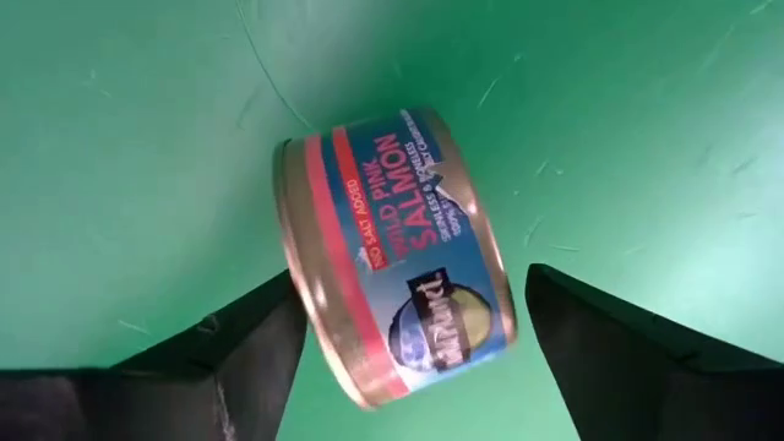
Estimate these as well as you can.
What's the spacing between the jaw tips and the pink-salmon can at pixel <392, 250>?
approximately 2.7 centimetres
